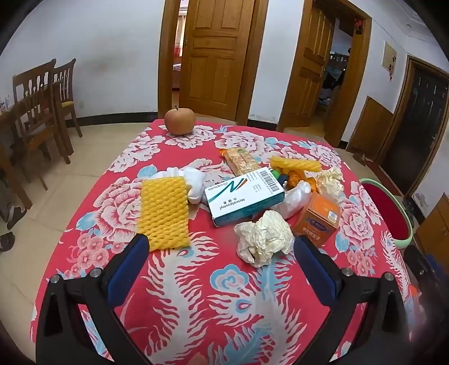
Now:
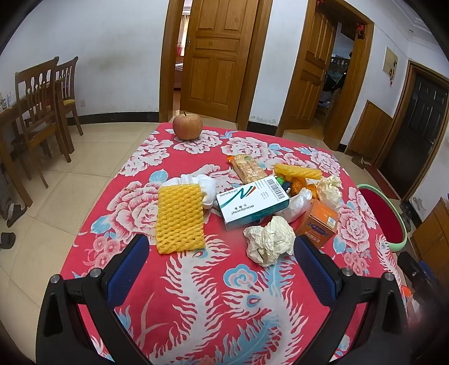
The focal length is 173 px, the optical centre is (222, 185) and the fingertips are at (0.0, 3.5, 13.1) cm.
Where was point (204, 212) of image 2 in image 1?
[190, 207]
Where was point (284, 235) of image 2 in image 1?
[278, 232]
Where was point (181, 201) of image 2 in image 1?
[164, 195]
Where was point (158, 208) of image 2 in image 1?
[142, 203]
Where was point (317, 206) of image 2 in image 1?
[316, 199]
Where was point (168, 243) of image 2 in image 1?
[150, 240]
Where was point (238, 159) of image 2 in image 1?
[231, 152]
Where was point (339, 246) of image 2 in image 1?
[342, 243]
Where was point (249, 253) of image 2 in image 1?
[239, 252]
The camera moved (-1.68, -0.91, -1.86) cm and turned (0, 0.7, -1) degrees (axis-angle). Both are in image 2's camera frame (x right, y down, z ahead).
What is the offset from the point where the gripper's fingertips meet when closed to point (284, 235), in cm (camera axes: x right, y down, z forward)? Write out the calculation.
In image 1: (278, 232)
Lens distortion: small
Without the rotation = (278, 232) rotated by (0, -0.7, 1) degrees = (275, 233)
Shift in x = 275 - 284 = -9 px, too small to triangulate
Estimated depth: about 17.6 cm
Right of the camera: about 6.8 cm
Down from the camera: about 5.5 cm
From the fingertips = (right, down, depth) - fingertips = (6.8, 5.5, 17.6) - (0.0, 3.5, 13.1) = (6.8, 2.0, 4.5) cm
Between the fingers? no
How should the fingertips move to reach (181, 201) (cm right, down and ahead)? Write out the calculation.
In image 1: (164, 195)
Lens distortion: small
Without the rotation = (164, 195) rotated by (0, -0.7, 1) degrees = (161, 194)
Shift in x = 161 - 181 = -20 px
Pixels from centre = 161 - 222 = -61 px
Depth = (focal length * move right - pixels from centre * move ahead) / shift = (173 * (-1.68) - (-61) * (-1.86)) / (-20) = (-290.64 - 113.46) / (-20) = -404.1 / (-20) = 20.2 cm
Right of the camera: about -5.0 cm
Down from the camera: about 1.9 cm
From the fingertips = (right, down, depth) - fingertips = (-5.0, 1.9, 20.2) - (0.0, 3.5, 13.1) = (-5.0, -1.6, 7.1) cm
Between the fingers? no
